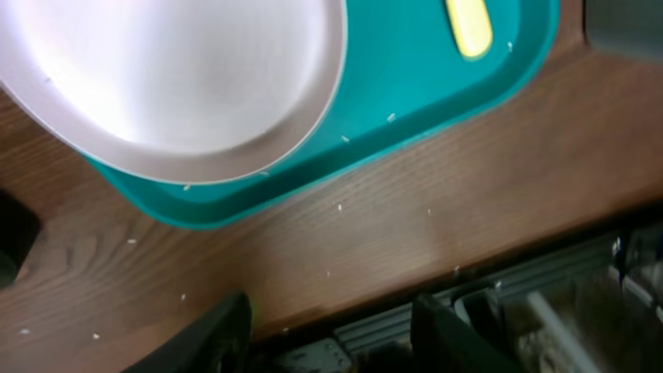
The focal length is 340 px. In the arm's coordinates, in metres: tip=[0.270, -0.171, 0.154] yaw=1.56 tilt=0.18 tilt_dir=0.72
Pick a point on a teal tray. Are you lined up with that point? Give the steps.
Teal tray: pixel (410, 79)
Where the gripper would land: (304, 115)
Gap right in the image ≈ 0.072 m
Gap up in the image ≈ 0.017 m
Image right, in the arm's axes = (cos(yaw), sin(yaw)) = (cos(1.56), sin(1.56)) = (0.011, 1.000)
Image up, in the arm's axes = (-sin(yaw), cos(yaw)) = (-1.000, 0.011)
Move = gap right * image right + gap up * image up = 0.072 * (0.011, 1.000) + 0.017 * (-1.000, 0.011) = (-0.016, 0.072) m
Goal = tip + move = (0.270, -0.171) + (-0.016, 0.072) = (0.254, -0.099) m
Length of the move = sqrt((-0.016)^2 + 0.072^2) = 0.074 m
Lined up (within 0.02 m)? 0.074 >= 0.02, so no
